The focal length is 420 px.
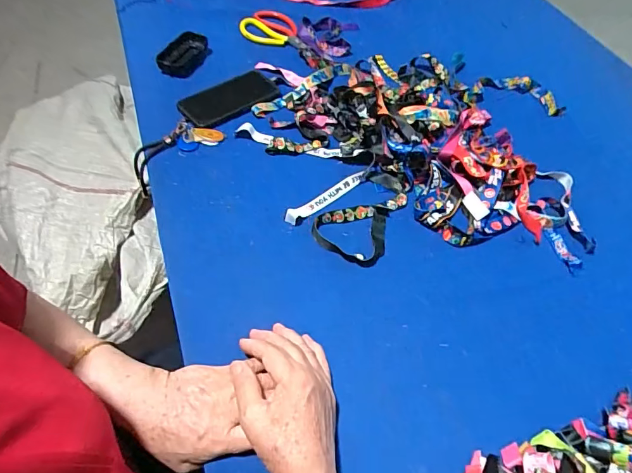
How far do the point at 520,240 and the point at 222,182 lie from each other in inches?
17.05

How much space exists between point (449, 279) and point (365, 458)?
0.799 feet

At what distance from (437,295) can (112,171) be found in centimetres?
93.2

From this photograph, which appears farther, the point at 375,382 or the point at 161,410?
the point at 375,382

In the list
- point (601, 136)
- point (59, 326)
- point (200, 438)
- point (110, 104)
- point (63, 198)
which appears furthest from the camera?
point (110, 104)

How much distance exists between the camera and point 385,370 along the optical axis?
1.543 ft

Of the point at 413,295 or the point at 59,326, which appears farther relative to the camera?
the point at 413,295

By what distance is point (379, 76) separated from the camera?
2.542ft

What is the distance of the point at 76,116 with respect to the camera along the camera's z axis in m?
1.250

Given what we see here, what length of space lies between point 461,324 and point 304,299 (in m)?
0.193

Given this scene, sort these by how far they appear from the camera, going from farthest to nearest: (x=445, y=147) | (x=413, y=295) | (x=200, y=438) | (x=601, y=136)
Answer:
(x=601, y=136), (x=445, y=147), (x=413, y=295), (x=200, y=438)

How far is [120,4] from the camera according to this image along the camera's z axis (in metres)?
0.854

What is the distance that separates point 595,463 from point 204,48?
2.660ft

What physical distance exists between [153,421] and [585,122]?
84.6cm

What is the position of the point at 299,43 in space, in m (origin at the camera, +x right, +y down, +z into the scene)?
(-0.031, -0.375, 0.813)

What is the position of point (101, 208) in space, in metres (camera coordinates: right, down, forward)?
(-0.523, -0.069, 1.015)

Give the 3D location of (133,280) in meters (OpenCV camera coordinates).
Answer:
(-0.381, 0.092, 0.875)

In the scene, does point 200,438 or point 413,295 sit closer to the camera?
point 200,438

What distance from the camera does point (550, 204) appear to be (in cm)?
63.1

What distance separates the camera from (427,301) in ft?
1.712

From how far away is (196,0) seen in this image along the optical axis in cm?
88.3

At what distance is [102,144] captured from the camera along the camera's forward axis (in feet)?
3.801

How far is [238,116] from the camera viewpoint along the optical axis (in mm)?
679
